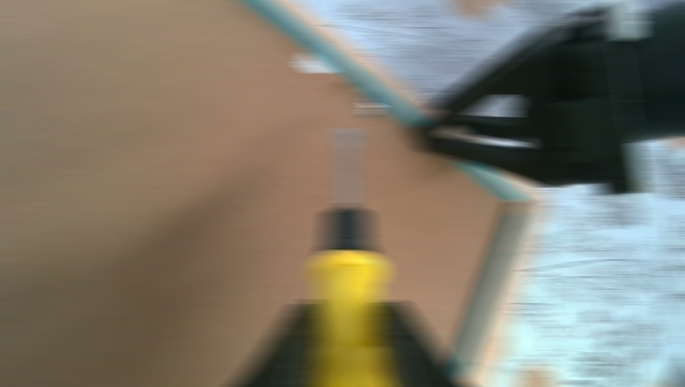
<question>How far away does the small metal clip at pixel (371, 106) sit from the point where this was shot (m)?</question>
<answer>Approx. 0.226 m</answer>
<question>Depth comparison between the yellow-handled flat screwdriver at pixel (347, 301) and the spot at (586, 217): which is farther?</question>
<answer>The spot at (586, 217)</answer>
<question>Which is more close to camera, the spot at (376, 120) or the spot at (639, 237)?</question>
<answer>The spot at (376, 120)</answer>
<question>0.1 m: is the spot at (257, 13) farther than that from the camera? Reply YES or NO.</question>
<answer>YES</answer>
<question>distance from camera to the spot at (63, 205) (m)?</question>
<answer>Approx. 0.156 m</answer>
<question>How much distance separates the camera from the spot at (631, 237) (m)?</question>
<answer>Approx. 0.280 m</answer>
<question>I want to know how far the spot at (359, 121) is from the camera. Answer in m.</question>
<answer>Approx. 0.222 m</answer>
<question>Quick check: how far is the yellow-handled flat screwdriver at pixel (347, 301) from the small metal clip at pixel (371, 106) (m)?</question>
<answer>Approx. 0.163 m</answer>
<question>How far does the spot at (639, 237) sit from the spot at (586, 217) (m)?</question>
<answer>Approx. 0.056 m</answer>
